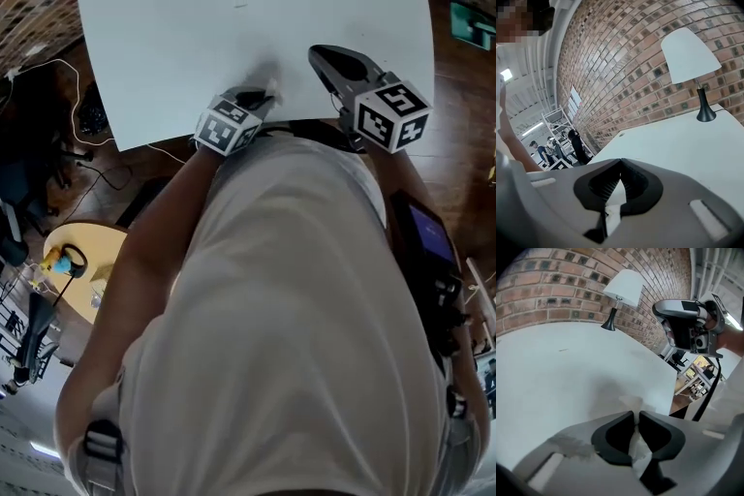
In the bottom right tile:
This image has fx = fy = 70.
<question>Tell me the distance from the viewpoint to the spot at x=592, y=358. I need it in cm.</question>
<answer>about 18.1 cm</answer>
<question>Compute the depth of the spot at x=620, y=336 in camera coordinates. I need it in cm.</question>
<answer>about 41.3 cm</answer>
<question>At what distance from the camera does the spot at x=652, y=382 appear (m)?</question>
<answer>about 0.188 m</answer>
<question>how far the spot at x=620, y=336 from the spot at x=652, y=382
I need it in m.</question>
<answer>about 0.342 m</answer>
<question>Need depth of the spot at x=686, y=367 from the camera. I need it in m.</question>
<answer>about 2.321 m</answer>
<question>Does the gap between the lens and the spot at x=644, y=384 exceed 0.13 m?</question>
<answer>yes</answer>
